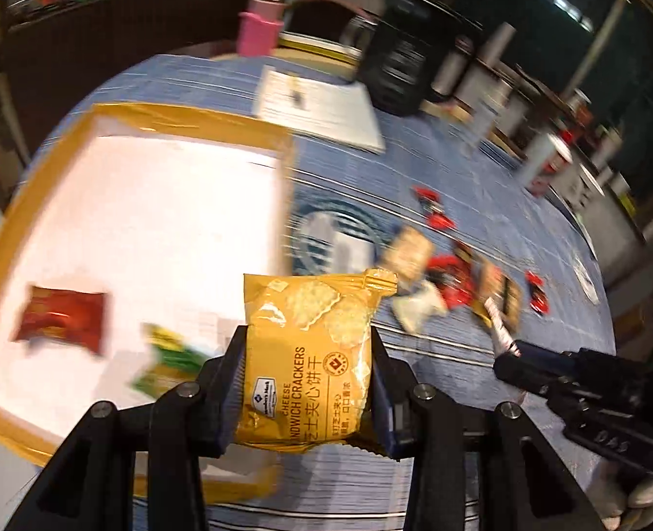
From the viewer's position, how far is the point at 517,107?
1.121m

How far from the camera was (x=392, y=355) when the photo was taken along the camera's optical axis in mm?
232

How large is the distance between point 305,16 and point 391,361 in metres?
1.886

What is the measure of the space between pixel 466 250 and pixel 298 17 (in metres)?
1.773

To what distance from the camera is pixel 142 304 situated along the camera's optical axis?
7.11 inches

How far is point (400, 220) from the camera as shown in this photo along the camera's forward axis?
32.4 cm

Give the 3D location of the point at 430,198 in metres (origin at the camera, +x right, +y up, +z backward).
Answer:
(0.131, 0.082, -0.350)

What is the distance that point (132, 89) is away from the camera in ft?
1.072

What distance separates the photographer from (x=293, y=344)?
101mm

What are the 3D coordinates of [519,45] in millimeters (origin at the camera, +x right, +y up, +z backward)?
(980, 1061, -932)

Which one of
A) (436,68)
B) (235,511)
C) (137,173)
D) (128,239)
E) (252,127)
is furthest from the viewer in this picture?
(436,68)

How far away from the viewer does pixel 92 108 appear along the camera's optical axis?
20.8 cm

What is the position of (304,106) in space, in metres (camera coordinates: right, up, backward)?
(-0.028, 0.228, -0.387)

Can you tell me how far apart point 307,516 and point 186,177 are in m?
0.298

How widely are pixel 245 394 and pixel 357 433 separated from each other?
0.136 ft

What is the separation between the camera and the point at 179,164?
0.846ft

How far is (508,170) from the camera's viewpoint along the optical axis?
1.840 feet

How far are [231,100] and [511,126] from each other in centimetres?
145.0

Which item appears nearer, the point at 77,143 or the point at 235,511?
the point at 235,511

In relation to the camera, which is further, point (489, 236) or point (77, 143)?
point (489, 236)

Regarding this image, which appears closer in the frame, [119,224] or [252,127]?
[119,224]

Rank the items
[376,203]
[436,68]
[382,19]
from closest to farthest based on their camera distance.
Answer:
[376,203] < [382,19] < [436,68]

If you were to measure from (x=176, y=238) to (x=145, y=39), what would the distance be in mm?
1285
